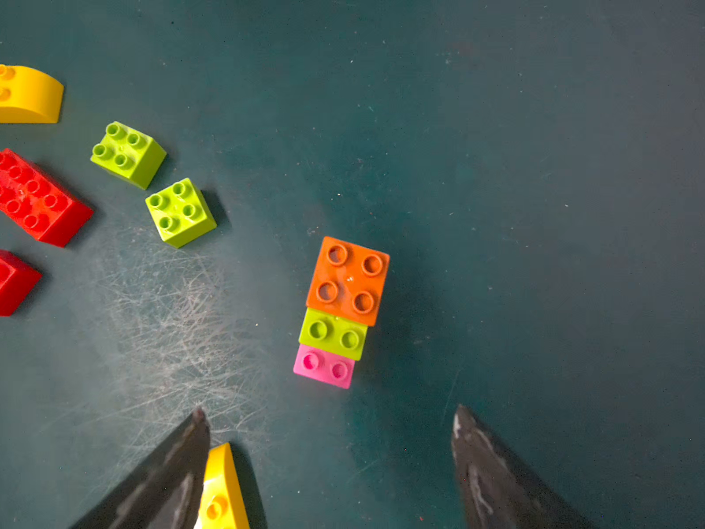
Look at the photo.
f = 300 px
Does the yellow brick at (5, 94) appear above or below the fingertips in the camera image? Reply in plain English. The yellow brick at (5, 94) appears above the fingertips in the camera image.
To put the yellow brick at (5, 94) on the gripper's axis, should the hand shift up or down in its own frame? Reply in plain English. It's up.
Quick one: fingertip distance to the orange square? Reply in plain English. The fingertips are 6.1 centimeters from the orange square.
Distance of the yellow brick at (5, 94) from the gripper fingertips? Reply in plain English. Around 31.2 centimeters to the yellow brick at (5, 94).
